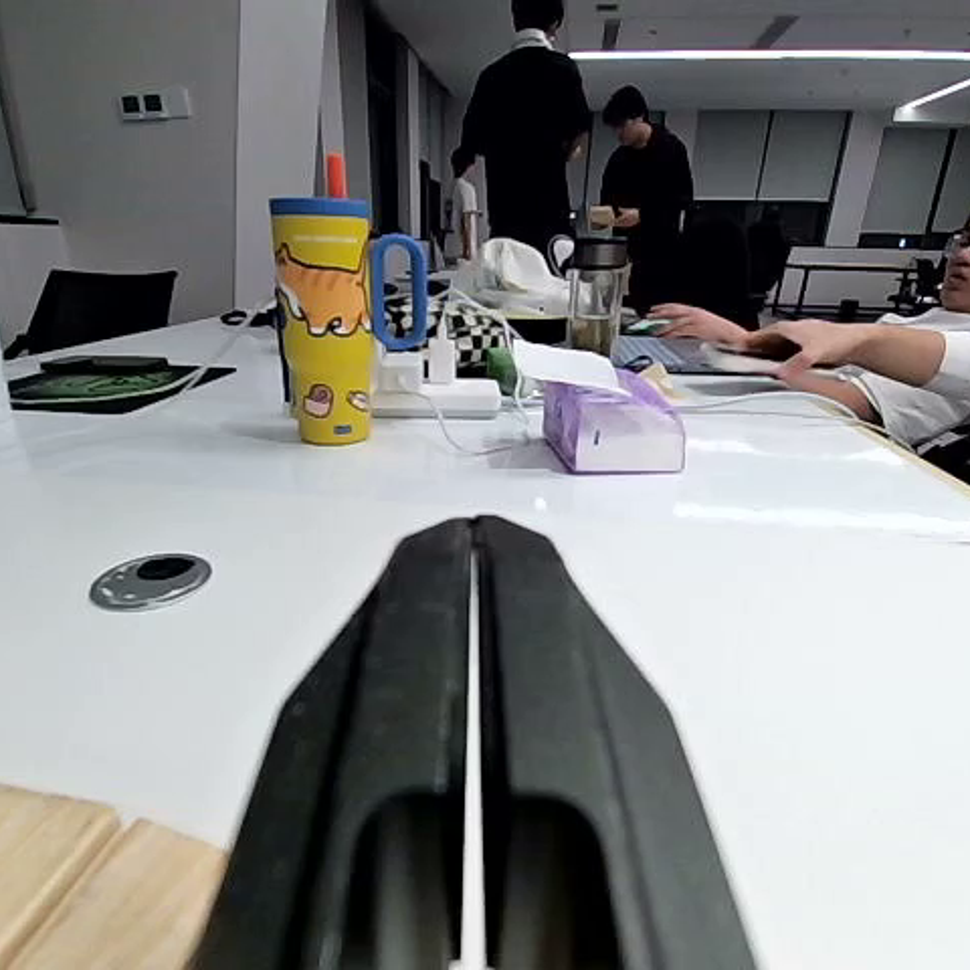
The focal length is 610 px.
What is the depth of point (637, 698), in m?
0.07
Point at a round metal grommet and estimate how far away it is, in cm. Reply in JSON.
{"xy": [160, 580], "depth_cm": 32.5}
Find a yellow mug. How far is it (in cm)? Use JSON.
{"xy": [328, 267], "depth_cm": 51.3}
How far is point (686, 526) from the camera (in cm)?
41.0
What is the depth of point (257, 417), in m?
0.67
